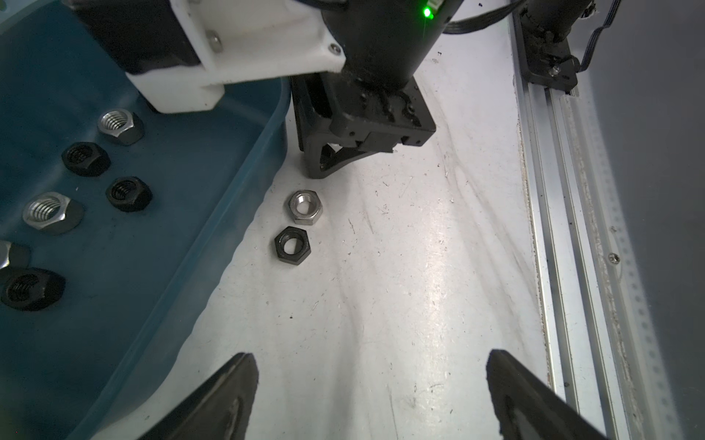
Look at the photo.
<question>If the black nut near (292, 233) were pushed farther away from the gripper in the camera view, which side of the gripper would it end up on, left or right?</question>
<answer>left</answer>
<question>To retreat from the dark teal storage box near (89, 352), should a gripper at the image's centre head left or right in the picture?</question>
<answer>right</answer>
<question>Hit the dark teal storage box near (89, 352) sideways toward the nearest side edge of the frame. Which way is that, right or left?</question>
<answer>left</answer>
